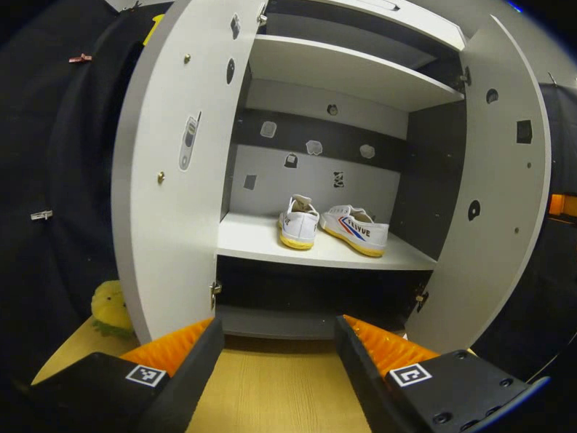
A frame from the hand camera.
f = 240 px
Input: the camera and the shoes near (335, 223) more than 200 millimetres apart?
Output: yes
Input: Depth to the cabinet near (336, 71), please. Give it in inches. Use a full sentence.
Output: The camera is separated from the cabinet near (336, 71) by 17.4 inches.
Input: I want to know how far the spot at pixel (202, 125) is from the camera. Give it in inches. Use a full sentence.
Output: The spot at pixel (202, 125) lies at roughly 7.8 inches from the camera.
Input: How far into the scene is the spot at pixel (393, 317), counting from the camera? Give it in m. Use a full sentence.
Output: Along the camera's viewing axis, the spot at pixel (393, 317) is 0.521 metres out.
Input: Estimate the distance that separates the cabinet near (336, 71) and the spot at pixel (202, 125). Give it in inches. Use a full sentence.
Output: The cabinet near (336, 71) and the spot at pixel (202, 125) are 16.7 inches apart.
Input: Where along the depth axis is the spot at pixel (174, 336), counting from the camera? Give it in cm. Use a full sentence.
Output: The spot at pixel (174, 336) appears at a camera distance of 10.6 centimetres.
